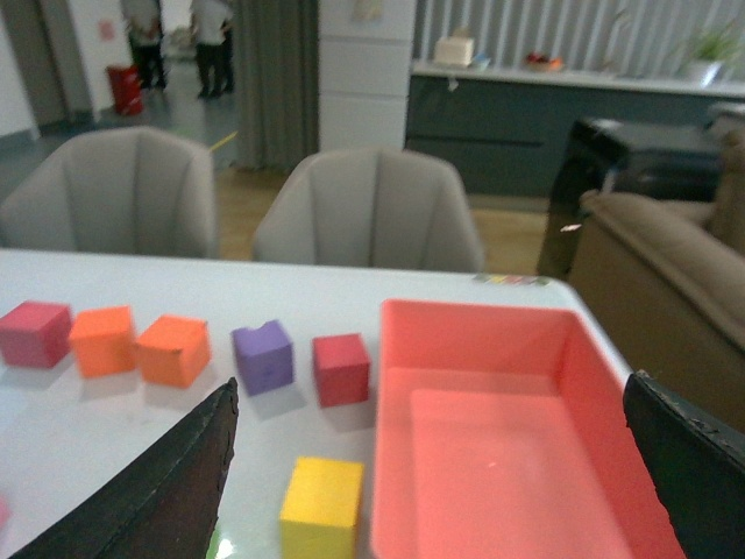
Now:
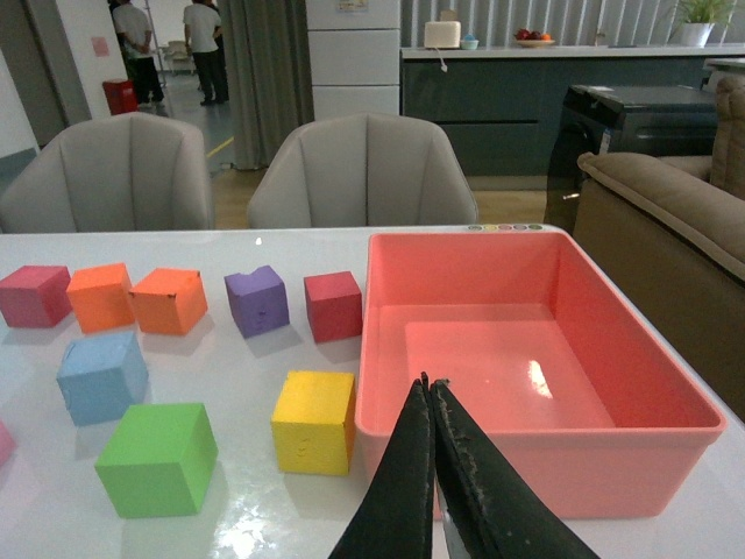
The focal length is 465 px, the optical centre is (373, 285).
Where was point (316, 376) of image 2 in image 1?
[325, 466]
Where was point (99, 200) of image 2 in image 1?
[101, 214]
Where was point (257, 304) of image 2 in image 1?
[264, 364]
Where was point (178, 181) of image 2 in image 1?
[184, 202]
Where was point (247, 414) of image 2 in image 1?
[250, 488]
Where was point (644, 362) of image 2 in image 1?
hidden
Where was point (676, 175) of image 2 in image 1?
[678, 225]
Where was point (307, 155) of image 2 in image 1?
[317, 186]
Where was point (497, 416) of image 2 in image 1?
[501, 508]
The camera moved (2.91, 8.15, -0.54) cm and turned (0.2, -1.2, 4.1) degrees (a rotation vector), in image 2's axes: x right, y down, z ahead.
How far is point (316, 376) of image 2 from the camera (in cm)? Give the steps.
Match in image 1: (325, 466)
Lens distortion: small
Without the rotation = (325, 466) rotated by (-0.2, 1.2, -4.1) degrees = (348, 470)
Disparity in y = 470 - 376 = 94 px
Pixels from centre = 470 - 285 = 185 px
Depth = (focal length * move down - pixels from centre * move ahead) / disparity = (465 * 8.15 - 185 * (-0.54)) / 94 = (3789.75 - (-99.9)) / 94 = 3889.65 / 94 = 41.4 cm
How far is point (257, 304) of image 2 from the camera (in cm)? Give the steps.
Match in image 1: (264, 364)
Lens distortion: small
Without the rotation = (264, 364) rotated by (-0.2, 1.2, -4.1) degrees = (280, 373)
Disparity in y = 373 - 304 = 69 px
Pixels from centre = 373 - 285 = 88 px
Depth = (focal length * move down - pixels from centre * move ahead) / disparity = (465 * 8.15 - 88 * (-0.54)) / 69 = (3789.75 - (-47.52)) / 69 = 3837.27 / 69 = 55.6 cm
